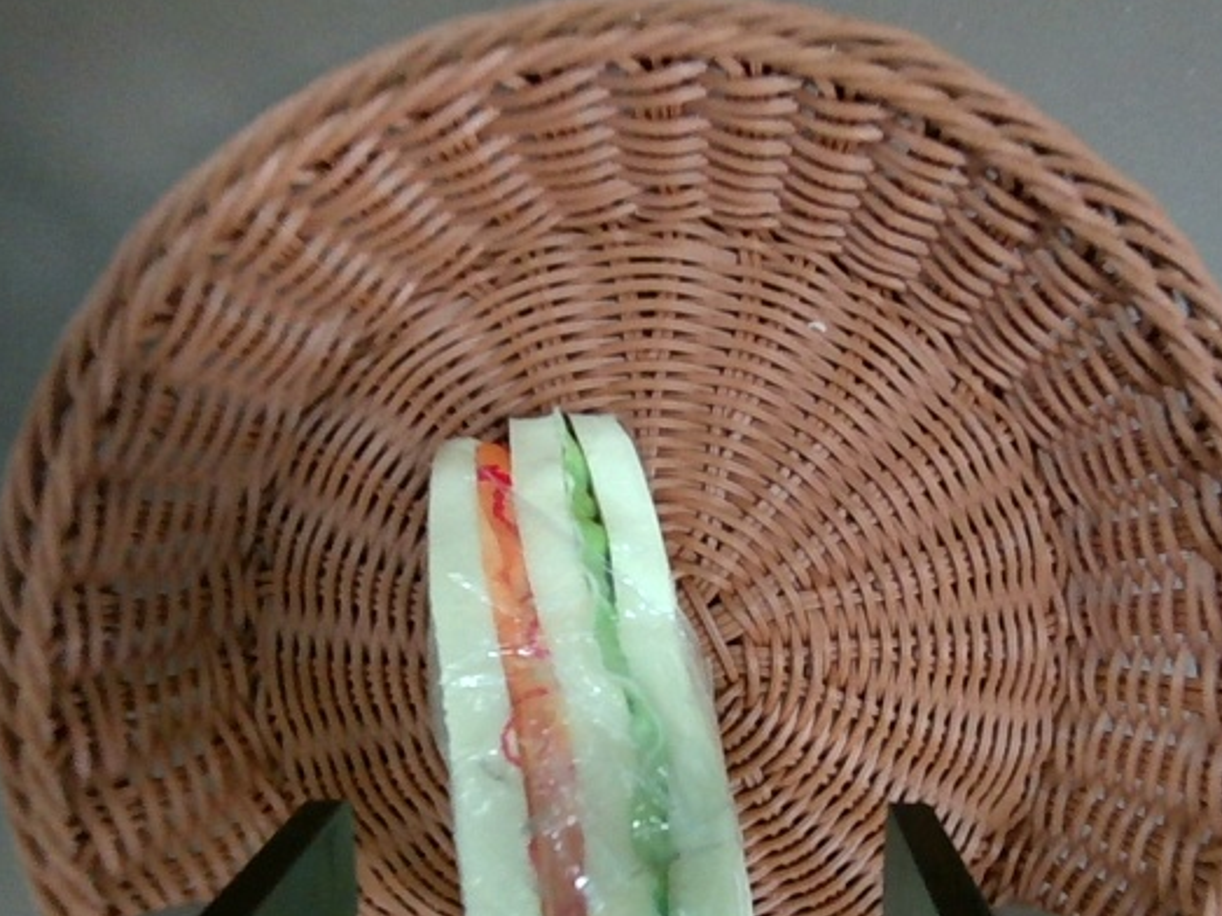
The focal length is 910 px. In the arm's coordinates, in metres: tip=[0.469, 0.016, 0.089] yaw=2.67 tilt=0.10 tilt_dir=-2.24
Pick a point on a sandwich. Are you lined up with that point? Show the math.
Sandwich: pixel (582, 774)
Spot straight below the gripper: (626, 818)
Error right in the image ≈ -0.008 m
Error up in the image ≈ 0.008 m
Image right, in the arm's axes = (cos(yaw), sin(yaw)) = (cos(2.67), sin(2.67)) = (-0.891, 0.454)
Image up, in the arm's axes = (-sin(yaw), cos(yaw)) = (-0.454, -0.891)
Move = error right · image right + error up · image up = -0.008 · (-0.891, 0.454) + 0.008 · (-0.454, -0.891) = (0.003, -0.011) m
New position = tip + move = (0.469, 0.016) + (0.003, -0.011) = (0.472, 0.005) m
Distance to move = √(0.003² + (-0.011)²) = 0.011 m
Lined up (within 0.02 m)? 0.011 < 0.02, so yes
